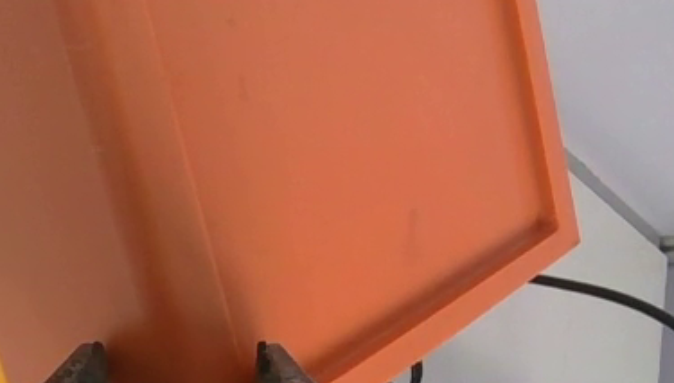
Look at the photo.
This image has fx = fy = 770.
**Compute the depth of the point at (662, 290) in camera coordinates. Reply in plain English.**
Approximately 94.0 cm.

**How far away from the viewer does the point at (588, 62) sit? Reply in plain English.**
Around 65.5 cm.

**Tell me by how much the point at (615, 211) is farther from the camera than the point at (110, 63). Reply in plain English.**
About 73.5 cm.

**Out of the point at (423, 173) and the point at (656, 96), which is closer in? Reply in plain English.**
The point at (423, 173) is in front.

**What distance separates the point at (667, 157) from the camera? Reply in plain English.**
Roughly 79.1 cm from the viewpoint.

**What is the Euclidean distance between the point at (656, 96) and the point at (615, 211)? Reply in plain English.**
Roughly 19.2 cm.

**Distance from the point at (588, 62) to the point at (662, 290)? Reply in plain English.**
Straight line: 39.3 cm.

